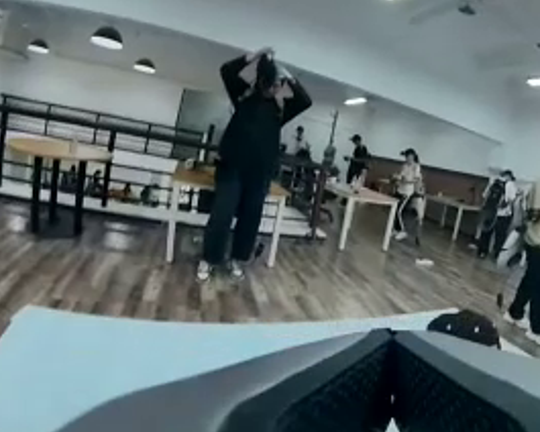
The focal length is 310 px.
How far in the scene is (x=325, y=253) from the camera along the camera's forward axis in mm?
3583

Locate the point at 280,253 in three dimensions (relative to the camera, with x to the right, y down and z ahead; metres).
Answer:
(0.100, 0.404, 3.394)

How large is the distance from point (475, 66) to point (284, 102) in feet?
12.688

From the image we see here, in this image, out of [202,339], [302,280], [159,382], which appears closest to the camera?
[159,382]

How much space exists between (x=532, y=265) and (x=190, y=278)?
9.512ft

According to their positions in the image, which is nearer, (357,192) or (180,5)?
(180,5)

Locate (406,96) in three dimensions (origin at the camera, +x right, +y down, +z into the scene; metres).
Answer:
(1.872, -1.738, 3.904)

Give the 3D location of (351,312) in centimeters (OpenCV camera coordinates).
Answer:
(59.0, 76.2, 230.6)

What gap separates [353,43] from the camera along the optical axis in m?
3.576

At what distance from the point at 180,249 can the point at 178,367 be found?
2.532 meters

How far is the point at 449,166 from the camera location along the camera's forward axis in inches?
220.71

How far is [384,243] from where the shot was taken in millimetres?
4056

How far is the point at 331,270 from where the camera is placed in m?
3.132

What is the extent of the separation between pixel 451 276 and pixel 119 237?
11.896 ft

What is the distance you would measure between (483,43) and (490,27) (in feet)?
1.721

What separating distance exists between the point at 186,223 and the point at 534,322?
374.6cm

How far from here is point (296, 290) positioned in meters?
2.607

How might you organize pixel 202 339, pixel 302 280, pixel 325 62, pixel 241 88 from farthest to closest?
pixel 325 62 → pixel 302 280 → pixel 241 88 → pixel 202 339

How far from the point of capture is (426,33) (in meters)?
3.674

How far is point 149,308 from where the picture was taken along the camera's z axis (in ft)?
6.671

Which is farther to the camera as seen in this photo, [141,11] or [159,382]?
[141,11]

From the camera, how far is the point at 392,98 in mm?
3877
